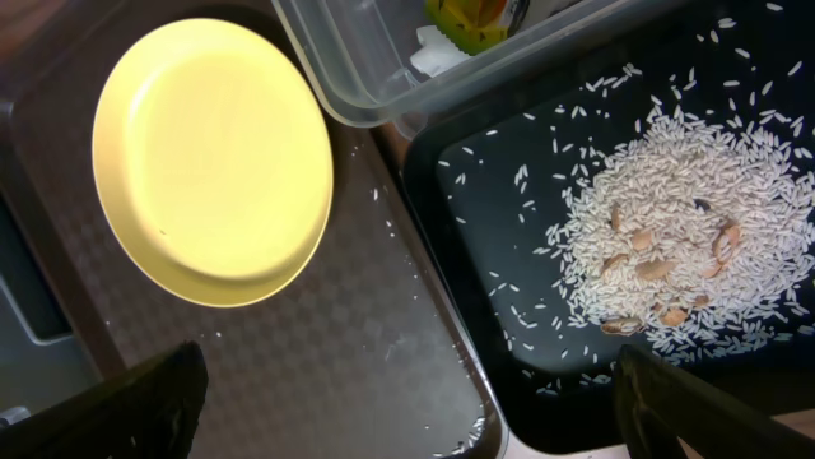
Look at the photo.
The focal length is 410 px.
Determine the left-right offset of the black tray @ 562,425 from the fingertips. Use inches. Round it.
Right 4 inches.

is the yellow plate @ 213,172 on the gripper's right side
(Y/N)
N.

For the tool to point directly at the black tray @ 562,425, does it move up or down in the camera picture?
Down.

